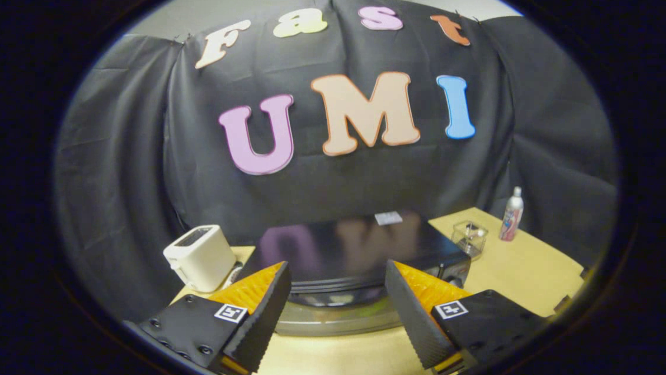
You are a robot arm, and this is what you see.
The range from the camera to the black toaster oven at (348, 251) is 27.3cm.
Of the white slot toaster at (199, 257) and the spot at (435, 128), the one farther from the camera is the spot at (435, 128).
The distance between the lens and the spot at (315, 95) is 59.4cm.
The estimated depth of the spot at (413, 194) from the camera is 71.2cm.
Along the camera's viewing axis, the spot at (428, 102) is 61.5cm out.
